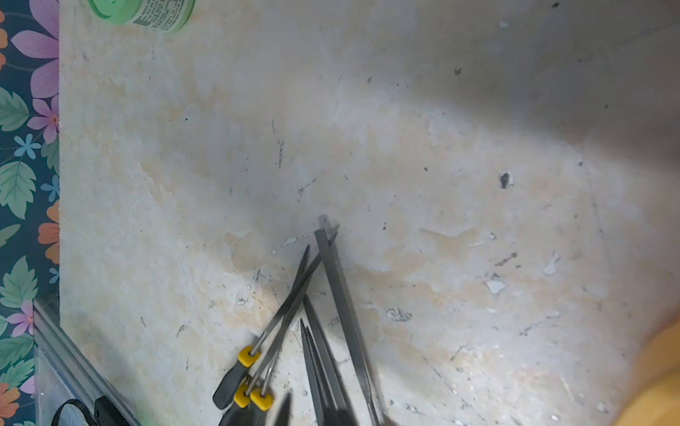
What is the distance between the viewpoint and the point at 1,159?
0.43 m

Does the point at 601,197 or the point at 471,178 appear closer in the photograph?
the point at 601,197

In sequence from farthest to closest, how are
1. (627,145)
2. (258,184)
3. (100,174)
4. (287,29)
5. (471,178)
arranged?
(100,174) > (258,184) > (287,29) > (471,178) > (627,145)

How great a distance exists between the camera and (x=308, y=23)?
8.75 inches

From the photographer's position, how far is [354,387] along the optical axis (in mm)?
233

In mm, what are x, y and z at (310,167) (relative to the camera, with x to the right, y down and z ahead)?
(-20, -26, 231)

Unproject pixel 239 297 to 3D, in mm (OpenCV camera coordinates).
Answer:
(-77, 60, 275)

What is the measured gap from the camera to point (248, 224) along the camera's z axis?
0.26m

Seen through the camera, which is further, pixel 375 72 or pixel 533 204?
pixel 375 72

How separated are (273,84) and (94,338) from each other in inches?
14.82

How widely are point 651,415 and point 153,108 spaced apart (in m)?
0.34

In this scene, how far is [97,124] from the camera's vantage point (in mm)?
357

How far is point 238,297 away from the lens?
276mm

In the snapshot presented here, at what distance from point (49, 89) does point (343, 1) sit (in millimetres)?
471

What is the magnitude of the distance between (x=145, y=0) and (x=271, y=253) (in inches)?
7.21

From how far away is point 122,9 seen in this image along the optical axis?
232mm

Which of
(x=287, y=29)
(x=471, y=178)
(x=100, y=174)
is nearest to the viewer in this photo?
(x=471, y=178)

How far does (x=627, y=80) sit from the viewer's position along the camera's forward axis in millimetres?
160

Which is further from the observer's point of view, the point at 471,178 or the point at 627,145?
the point at 471,178

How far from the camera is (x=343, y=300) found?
230mm

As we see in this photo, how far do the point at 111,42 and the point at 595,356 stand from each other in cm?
41.3

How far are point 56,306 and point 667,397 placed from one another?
0.65 meters

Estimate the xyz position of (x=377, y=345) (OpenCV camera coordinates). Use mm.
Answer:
(20, 71, 222)
